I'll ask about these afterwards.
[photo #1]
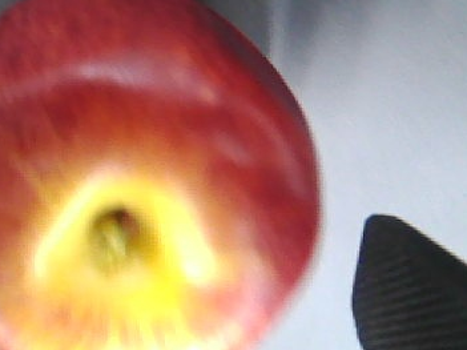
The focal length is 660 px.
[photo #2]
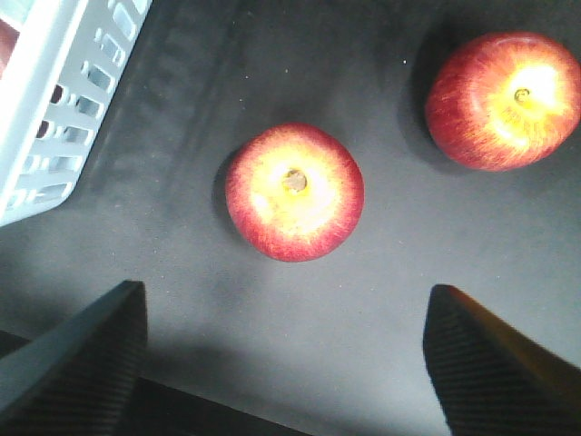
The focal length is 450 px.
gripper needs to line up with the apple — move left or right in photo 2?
right
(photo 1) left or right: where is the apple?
left
